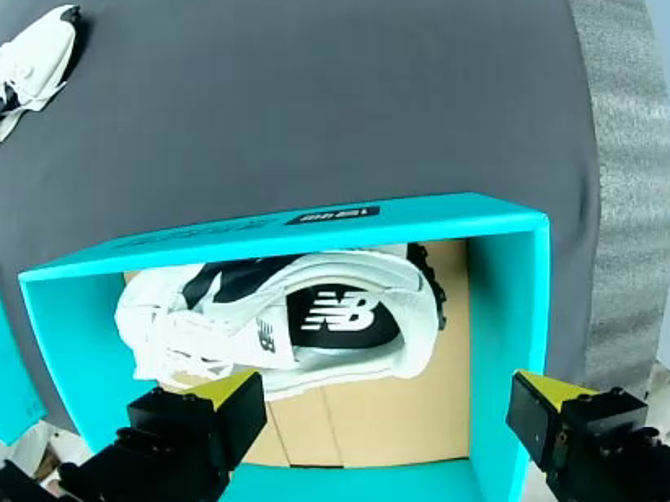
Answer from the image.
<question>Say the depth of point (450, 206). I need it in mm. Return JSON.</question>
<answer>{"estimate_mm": 191}</answer>
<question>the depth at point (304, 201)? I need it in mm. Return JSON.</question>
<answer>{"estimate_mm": 288}</answer>
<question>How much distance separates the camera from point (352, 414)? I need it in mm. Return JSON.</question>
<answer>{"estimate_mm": 323}</answer>
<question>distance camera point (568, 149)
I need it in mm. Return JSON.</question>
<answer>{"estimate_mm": 245}</answer>
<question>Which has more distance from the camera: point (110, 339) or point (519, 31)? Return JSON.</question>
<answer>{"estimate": "point (110, 339)"}</answer>
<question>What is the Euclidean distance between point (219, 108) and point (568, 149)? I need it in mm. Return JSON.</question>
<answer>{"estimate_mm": 316}</answer>
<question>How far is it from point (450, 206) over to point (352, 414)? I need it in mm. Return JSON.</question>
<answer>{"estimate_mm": 240}</answer>
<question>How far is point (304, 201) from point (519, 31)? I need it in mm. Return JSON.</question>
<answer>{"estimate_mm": 247}</answer>
